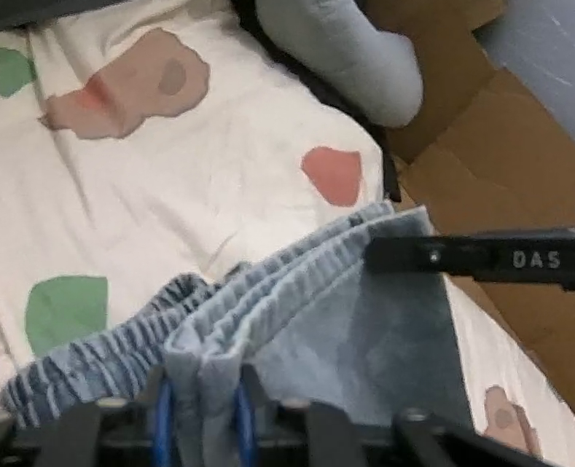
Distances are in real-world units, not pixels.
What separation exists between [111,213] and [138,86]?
0.12 meters

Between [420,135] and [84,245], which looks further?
[420,135]

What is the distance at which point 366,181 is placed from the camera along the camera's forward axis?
47.3 cm

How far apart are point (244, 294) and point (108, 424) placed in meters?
0.09

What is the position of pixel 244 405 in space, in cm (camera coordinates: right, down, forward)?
(-0.9, 3.7, 11.4)

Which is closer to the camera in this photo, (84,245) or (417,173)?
(84,245)

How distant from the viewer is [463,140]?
2.281 feet

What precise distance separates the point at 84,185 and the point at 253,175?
0.456 ft

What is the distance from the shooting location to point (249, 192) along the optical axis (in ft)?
1.29

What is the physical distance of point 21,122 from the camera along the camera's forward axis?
12.26 inches

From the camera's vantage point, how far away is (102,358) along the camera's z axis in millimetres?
176

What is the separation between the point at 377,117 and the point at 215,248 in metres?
0.28

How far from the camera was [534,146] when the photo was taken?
64.9 cm

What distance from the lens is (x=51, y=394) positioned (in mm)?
164

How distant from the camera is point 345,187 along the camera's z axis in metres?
0.45

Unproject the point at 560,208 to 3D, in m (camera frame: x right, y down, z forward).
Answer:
(0.358, -0.035, 0.648)

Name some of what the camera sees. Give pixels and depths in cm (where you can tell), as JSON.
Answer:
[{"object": "denim shorts", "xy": [321, 319]}, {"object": "elastic waistband", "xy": [87, 363], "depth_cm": 17.3}]

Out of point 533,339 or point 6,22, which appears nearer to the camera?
point 6,22
